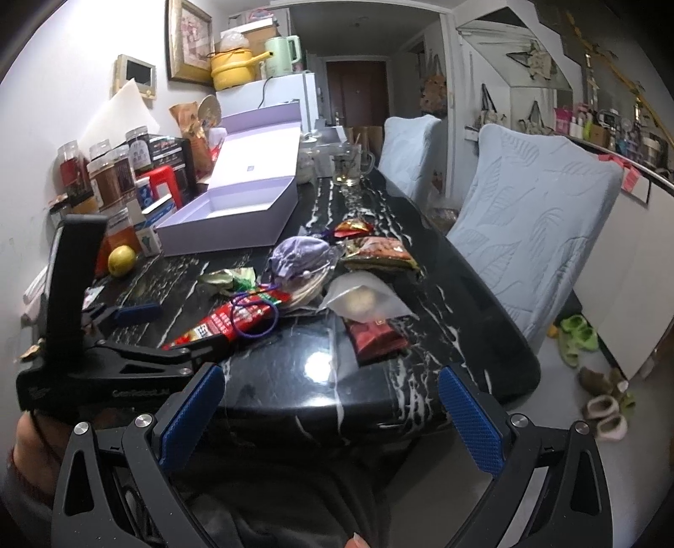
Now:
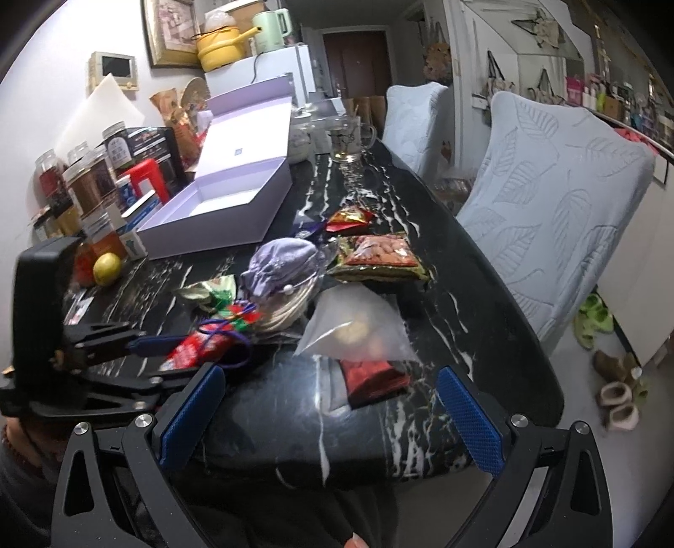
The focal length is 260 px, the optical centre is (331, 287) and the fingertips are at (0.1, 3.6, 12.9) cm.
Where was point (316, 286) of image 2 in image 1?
[328, 273]
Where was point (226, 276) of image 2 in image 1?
[245, 268]
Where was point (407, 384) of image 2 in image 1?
[405, 346]
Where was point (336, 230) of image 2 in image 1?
[342, 236]
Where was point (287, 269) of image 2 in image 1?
[307, 258]
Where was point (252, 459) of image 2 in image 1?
[273, 409]
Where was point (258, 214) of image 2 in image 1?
[272, 222]
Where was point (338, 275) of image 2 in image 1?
[348, 263]
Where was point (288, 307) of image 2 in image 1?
[306, 288]
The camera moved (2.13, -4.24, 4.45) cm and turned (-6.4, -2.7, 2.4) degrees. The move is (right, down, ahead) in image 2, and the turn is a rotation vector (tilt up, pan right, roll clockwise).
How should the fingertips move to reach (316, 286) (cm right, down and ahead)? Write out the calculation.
Same point in image 1: (328, 273)
Lens distortion: small
Without the rotation = (328, 273) rotated by (6.4, 2.7, -2.4) degrees = (339, 243)
Disparity in y = 243 - 286 = -43 px
Pixels from centre = 243 - 287 = -44 px
Depth = (focal length * move down - pixels from centre * move ahead) / disparity = (260 * (-4.24) - (-44) * 4.45) / (-43) = (-1102.4 - (-195.8)) / (-43) = -906.6 / (-43) = 21.1 cm
Right of the camera = (x - centre x) * depth / focal length = (316 - 331) * 21.1 / 260 = -1.2 cm
Down from the camera = (y - centre y) * depth / focal length = (286 - 287) * 21.1 / 260 = -0.1 cm
Offset = (right, down, depth) - fingertips = (-1.2, -0.1, 21.1) - (0.1, 3.6, 12.9) = (-1.3, -3.7, 8.2) cm
Between the fingers? no
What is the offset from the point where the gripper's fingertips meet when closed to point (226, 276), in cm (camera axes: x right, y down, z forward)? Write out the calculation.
Same point in image 1: (245, 268)
Lens distortion: small
Without the rotation = (245, 268) rotated by (6.4, 2.7, -2.4) degrees = (256, 242)
Disparity in y = 242 - 276 = -34 px
Pixels from centre = 242 - 287 = -45 px
Depth = (focal length * move down - pixels from centre * move ahead) / disparity = (260 * (-4.24) - (-45) * 4.45) / (-34) = (-1102.4 - (-200.25)) / (-34) = -902.15 / (-34) = 26.5 cm
Right of the camera ~ -11.4 cm
Down from the camera ~ -1.2 cm
Offset = (right, down, depth) - fingertips = (-11.4, -1.2, 26.5) - (0.1, 3.6, 12.9) = (-11.5, -4.8, 13.6) cm
Between the fingers? no
